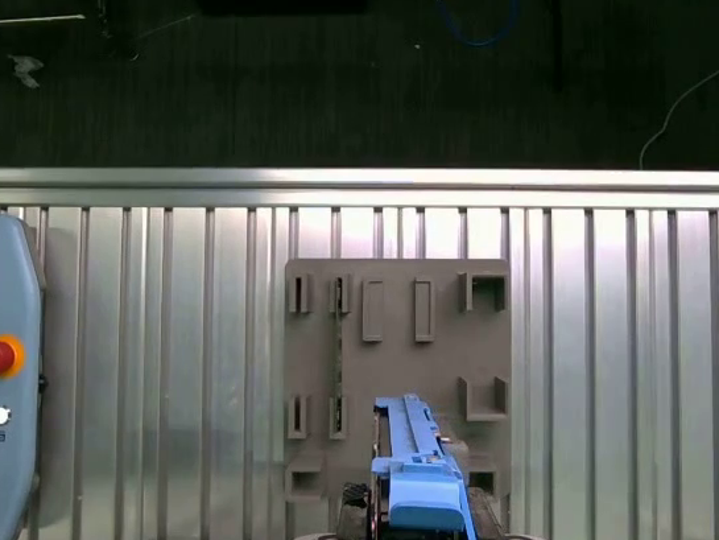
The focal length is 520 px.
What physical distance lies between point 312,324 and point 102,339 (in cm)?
19.9

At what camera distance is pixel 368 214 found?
19.42 inches

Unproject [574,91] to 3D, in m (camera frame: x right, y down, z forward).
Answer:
(0.557, -0.461, 1.336)

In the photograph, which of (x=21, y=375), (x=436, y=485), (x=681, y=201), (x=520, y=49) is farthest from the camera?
(x=520, y=49)

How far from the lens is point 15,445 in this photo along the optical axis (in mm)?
447

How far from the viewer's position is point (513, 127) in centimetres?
133.6

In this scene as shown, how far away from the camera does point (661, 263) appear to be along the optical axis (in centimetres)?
48.0

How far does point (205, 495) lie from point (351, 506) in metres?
0.405

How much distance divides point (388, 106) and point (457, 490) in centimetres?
132.2

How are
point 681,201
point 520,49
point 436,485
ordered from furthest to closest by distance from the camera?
point 520,49
point 681,201
point 436,485

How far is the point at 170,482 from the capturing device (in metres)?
0.482

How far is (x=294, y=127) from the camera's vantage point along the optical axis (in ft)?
4.454

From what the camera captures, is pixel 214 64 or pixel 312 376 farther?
pixel 214 64

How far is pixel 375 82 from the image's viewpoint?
4.452 ft

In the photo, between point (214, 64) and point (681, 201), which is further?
point (214, 64)

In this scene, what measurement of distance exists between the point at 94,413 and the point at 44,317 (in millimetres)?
99

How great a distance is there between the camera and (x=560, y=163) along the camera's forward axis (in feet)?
4.347

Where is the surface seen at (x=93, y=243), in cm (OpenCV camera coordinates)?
(-25.1, -2.5, 50.2)

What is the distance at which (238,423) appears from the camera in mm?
484

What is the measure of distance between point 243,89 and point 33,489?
1.122 metres

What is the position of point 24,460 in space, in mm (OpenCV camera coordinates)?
(-285, 162, 447)

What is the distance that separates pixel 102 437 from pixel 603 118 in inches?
52.30
